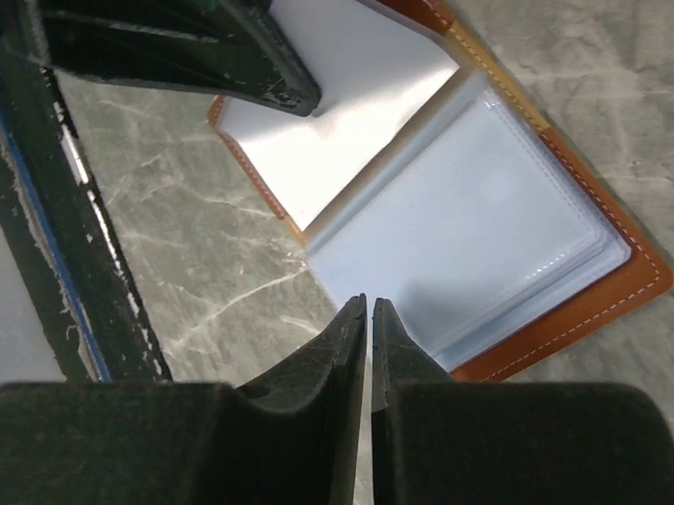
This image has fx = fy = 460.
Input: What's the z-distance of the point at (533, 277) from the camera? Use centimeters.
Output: The point at (533, 277) lies at roughly 13.7 cm from the camera.
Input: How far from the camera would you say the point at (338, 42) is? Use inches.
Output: Relative to the camera, the point at (338, 42) sits at a depth of 6.4 in.
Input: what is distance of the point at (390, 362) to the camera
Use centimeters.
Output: Relative to the camera, the point at (390, 362) sits at a depth of 8.9 cm.
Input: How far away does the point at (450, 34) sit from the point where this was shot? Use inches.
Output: The z-distance from the camera to the point at (450, 34) is 5.6 in.
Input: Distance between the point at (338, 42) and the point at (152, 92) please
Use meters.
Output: The real-world distance between the point at (338, 42) and the point at (152, 92) is approximately 0.113 m.
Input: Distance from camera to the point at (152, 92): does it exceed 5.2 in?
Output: Yes.
